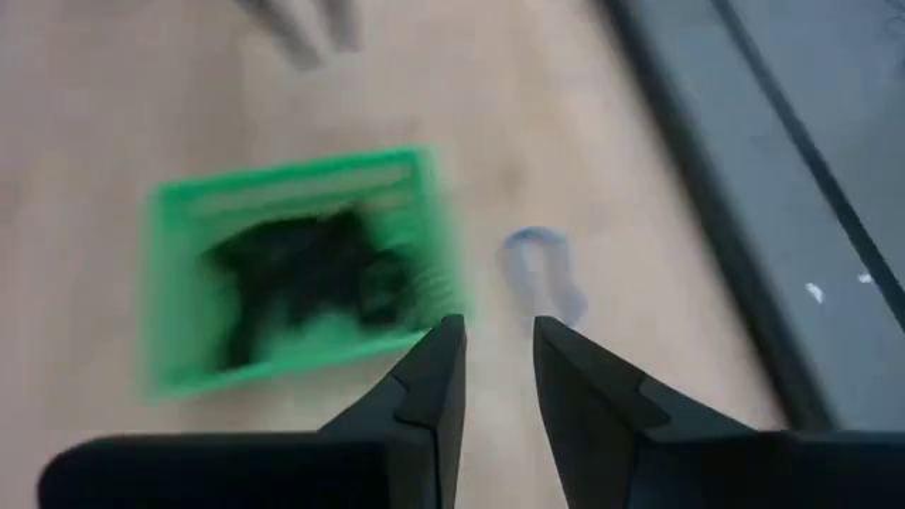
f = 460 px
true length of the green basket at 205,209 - 189 millimetres.
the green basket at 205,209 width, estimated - 113 millimetres.
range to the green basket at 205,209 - 265 millimetres.
